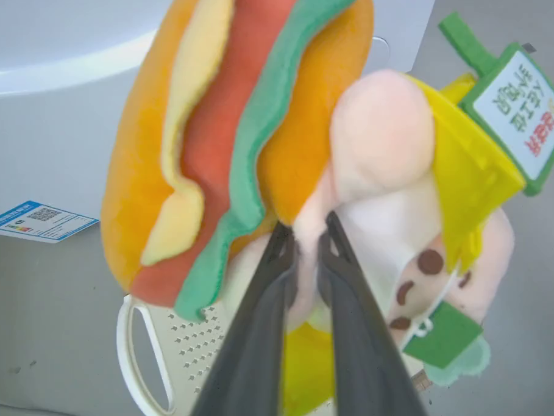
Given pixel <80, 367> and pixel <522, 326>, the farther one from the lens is pixel <80, 367>.
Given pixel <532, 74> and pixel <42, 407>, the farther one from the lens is pixel <42, 407>.
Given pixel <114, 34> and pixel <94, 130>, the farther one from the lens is pixel <94, 130>.
